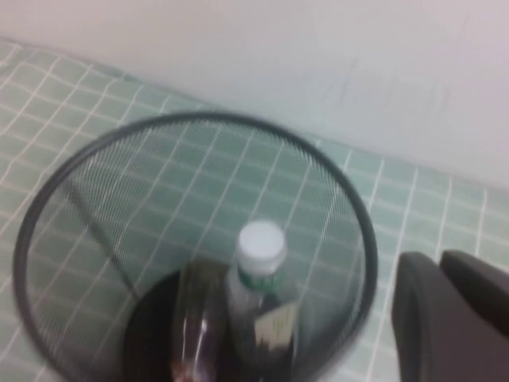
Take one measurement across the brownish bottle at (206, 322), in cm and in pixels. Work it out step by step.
Real span ≈ 5.6 cm
Endpoints: (173, 318), (225, 325)
Apparent span = sqrt((225 - 173)^2 + (325 - 318)^2) = 52 px
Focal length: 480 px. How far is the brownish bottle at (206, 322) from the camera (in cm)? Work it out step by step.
Distance = focal length * real span / apparent span = 480 * 5.6 / 52 = 51.7 cm
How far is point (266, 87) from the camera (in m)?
0.654
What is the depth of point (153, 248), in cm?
61.8
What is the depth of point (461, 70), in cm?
52.5
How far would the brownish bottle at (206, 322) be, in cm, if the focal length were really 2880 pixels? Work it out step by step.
Distance = focal length * real span / apparent span = 2880 * 5.6 / 52 = 310.2 cm
